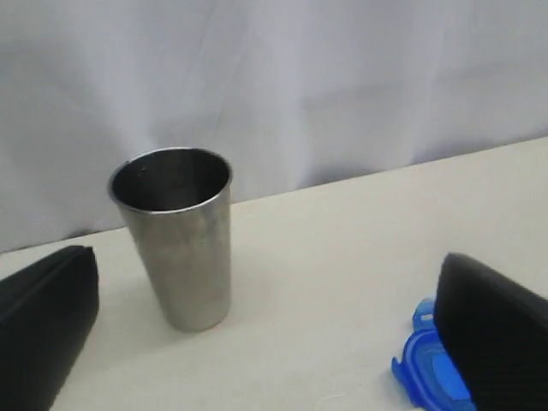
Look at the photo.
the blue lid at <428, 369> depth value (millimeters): 327
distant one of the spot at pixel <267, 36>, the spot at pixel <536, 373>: spot at pixel <267, 36>
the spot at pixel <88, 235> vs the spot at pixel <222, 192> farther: spot at pixel <88, 235>
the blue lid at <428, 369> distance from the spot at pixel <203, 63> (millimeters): 340
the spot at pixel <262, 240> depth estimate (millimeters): 460
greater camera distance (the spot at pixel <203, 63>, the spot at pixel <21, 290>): spot at pixel <203, 63>
